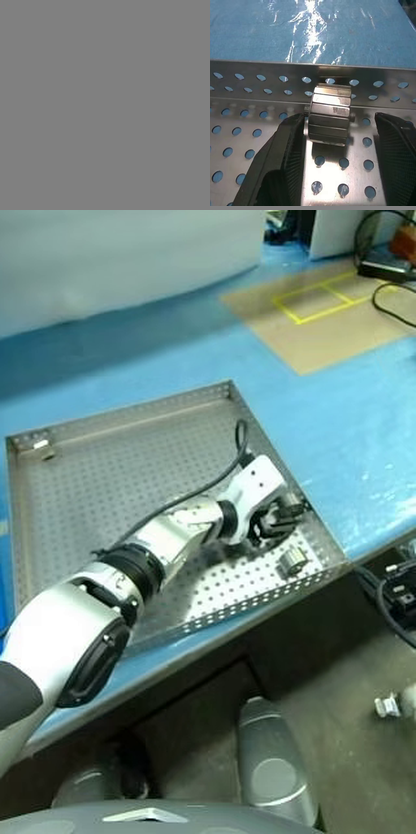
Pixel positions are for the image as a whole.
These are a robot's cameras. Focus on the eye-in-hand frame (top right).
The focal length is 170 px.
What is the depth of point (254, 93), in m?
0.123
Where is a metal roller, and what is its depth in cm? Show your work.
Pixel: (329, 113)
Edges: (326, 143), (332, 84)
Span in pixels = √((332 - 326)² + (143 - 84)²) = 59 px
Actual span ≈ 3.4 cm
Depth = focal length × actual span / span in pixels = 170 × 3.4 / 59 = 9.8 cm
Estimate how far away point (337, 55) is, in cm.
15.1
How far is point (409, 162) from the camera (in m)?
0.067
